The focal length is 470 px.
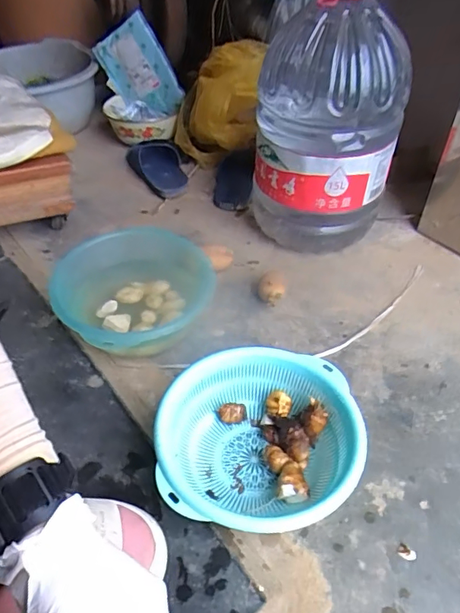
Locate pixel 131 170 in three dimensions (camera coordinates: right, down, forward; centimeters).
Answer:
(-22.7, -30.7, 110.3)

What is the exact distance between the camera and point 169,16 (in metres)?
1.073

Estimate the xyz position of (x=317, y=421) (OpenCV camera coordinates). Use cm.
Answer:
(10.8, 14.3, 57.4)

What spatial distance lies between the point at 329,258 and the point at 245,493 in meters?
0.479

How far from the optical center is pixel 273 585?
1.567 feet

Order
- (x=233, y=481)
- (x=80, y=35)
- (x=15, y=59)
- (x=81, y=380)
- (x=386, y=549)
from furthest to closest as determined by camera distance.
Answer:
(x=15, y=59) > (x=80, y=35) > (x=81, y=380) > (x=233, y=481) > (x=386, y=549)

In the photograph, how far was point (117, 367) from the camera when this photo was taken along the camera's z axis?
69.9 centimetres

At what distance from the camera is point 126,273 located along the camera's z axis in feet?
2.553

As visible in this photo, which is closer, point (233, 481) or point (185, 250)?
point (233, 481)

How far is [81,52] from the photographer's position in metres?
1.233

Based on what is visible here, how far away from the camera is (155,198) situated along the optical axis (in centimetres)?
101.6

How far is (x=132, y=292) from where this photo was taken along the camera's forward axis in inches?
29.37

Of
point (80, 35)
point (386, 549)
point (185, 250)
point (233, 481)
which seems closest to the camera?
point (386, 549)

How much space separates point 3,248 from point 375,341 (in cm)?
67.3

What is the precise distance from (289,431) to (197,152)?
2.423 ft

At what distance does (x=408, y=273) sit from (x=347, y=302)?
0.136m

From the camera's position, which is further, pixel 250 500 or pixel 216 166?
pixel 216 166

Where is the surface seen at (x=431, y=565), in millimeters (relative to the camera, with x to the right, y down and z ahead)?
(221, 285, 501)

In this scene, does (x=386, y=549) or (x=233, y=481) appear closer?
(x=386, y=549)

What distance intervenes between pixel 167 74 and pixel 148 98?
8.2 centimetres

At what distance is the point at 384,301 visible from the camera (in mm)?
798

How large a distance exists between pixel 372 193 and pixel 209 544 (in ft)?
1.994

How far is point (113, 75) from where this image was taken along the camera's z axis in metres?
1.182
